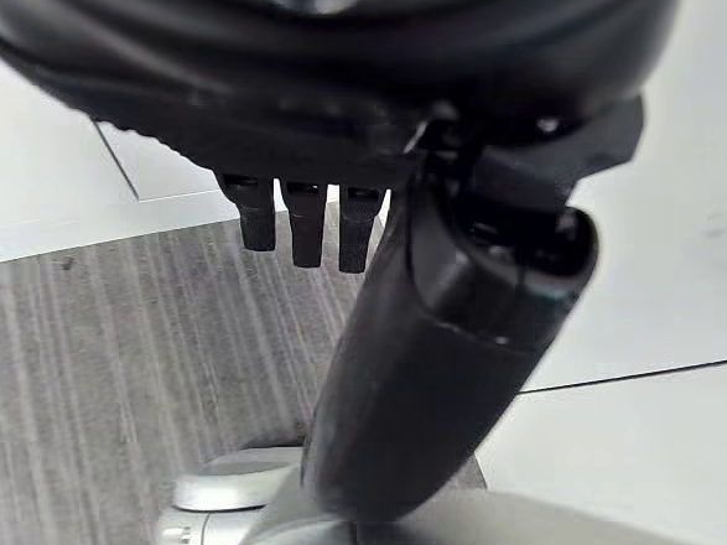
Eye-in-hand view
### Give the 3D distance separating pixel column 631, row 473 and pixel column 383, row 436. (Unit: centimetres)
38.7 cm

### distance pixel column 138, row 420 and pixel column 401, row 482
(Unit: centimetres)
63.8 cm

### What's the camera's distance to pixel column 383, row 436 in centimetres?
6.8 cm

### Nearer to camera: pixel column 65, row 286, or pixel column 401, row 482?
pixel column 401, row 482

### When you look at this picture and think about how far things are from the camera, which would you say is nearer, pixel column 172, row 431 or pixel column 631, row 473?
pixel column 631, row 473

